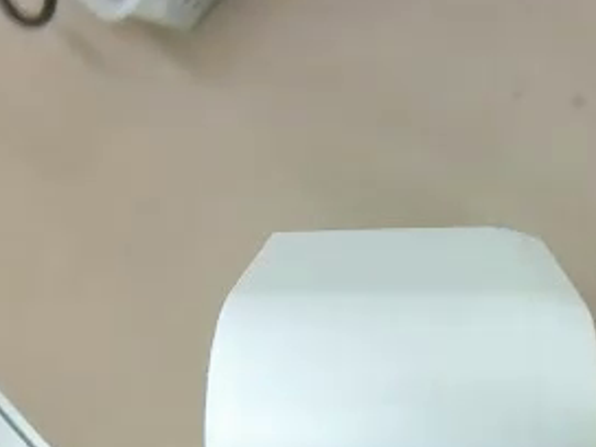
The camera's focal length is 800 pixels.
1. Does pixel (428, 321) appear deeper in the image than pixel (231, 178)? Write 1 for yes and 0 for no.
0
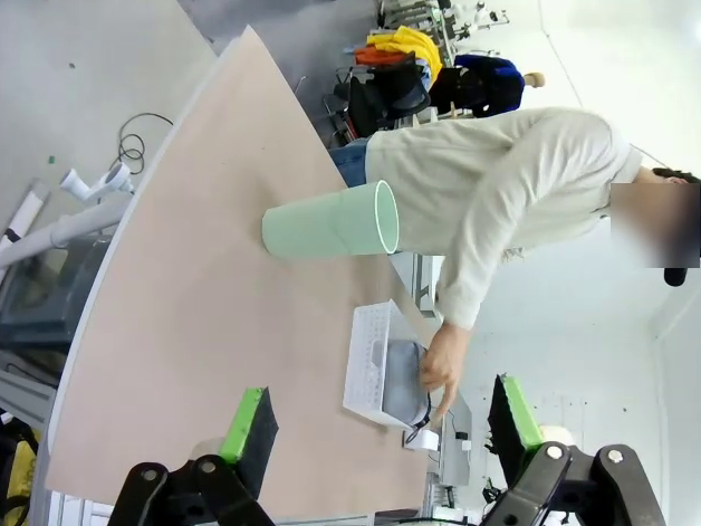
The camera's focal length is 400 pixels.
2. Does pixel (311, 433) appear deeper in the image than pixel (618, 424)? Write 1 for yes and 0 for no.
0
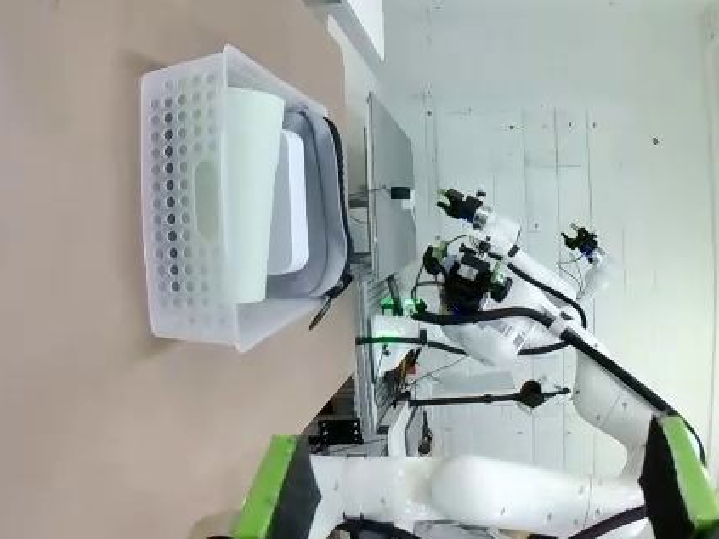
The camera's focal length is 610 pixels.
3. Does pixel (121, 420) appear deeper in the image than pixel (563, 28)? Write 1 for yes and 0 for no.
0
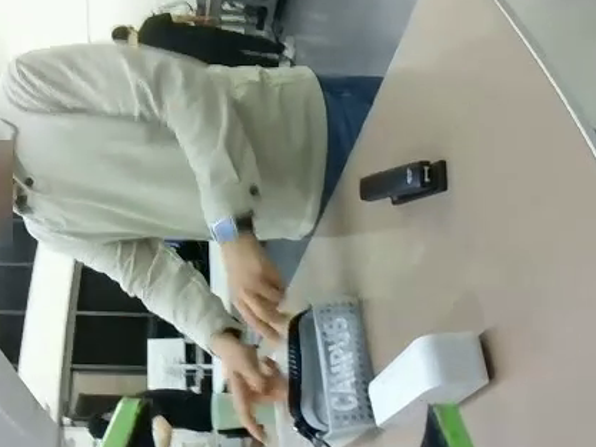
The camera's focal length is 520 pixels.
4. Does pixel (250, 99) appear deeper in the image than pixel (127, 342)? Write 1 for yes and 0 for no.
0
